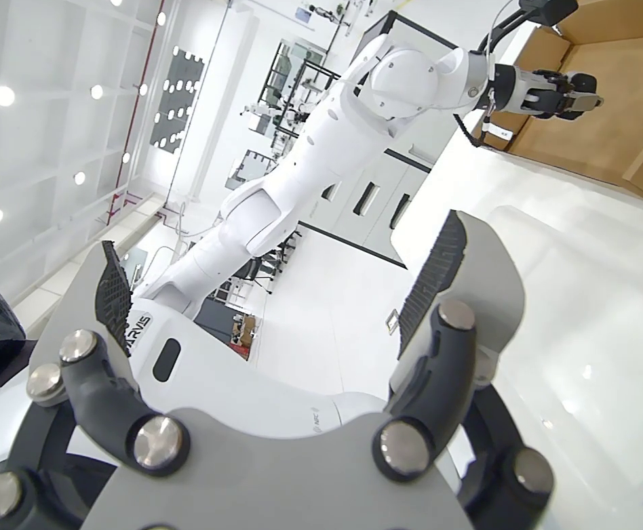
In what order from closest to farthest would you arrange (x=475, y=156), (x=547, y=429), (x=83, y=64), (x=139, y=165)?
(x=547, y=429), (x=475, y=156), (x=83, y=64), (x=139, y=165)

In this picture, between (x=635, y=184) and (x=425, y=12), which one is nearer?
(x=635, y=184)

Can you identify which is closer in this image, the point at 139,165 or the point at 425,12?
the point at 425,12

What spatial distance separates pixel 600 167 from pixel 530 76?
14.6 cm

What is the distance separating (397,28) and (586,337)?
0.977m

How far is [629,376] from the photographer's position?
328mm

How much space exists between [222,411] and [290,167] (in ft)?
1.095

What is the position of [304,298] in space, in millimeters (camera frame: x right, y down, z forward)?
(-282, 491, 4629)

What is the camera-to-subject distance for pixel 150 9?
4176 millimetres

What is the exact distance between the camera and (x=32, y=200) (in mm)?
3709

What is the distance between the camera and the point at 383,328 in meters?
2.686

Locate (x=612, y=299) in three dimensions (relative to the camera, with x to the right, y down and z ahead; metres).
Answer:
(0.308, 0.038, 0.365)

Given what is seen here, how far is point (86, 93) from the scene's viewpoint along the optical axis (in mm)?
3770

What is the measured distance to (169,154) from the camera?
5.553m

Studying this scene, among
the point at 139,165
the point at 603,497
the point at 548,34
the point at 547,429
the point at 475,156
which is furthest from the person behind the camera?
the point at 139,165

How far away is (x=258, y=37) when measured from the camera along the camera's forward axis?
4.939 meters

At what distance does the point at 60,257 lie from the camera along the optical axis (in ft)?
15.294

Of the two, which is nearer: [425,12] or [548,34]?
[548,34]

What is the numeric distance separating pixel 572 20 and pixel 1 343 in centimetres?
95.2

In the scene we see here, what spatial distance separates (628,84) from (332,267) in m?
3.845

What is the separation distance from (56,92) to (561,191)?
15.933 feet

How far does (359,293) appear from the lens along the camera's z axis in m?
3.324

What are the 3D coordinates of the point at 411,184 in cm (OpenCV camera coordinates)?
(32.5, -29.3, 122.2)
